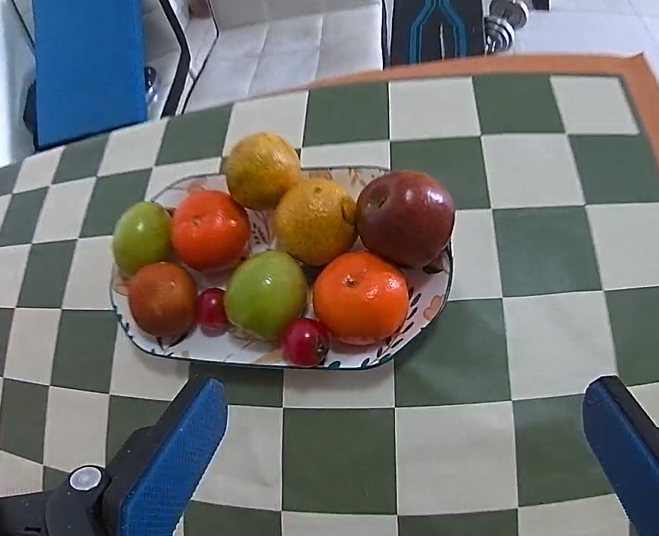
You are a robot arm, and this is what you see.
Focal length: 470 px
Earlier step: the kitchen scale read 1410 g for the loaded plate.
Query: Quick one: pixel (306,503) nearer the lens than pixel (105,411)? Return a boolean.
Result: true
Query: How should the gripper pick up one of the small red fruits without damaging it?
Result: Close slowly with a light grip
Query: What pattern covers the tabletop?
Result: Green and off-white checks
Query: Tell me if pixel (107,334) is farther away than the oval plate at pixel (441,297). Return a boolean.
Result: true
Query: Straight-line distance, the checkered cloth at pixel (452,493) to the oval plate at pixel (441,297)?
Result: 13.5 centimetres
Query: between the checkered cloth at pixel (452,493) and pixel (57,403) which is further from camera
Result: pixel (57,403)
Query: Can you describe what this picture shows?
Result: A plate of assorted green, orange, yellow and red fruits sits on a table with a checkered covering, with two blue-padded gripper fingers in the foreground.
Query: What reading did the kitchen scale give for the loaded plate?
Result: 1410 g
